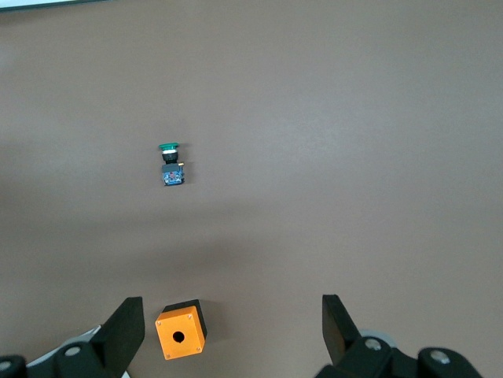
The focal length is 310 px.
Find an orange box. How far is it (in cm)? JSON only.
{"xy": [180, 329], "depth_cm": 56.2}
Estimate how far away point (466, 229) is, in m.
0.603
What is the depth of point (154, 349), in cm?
63.3
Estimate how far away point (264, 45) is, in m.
0.577
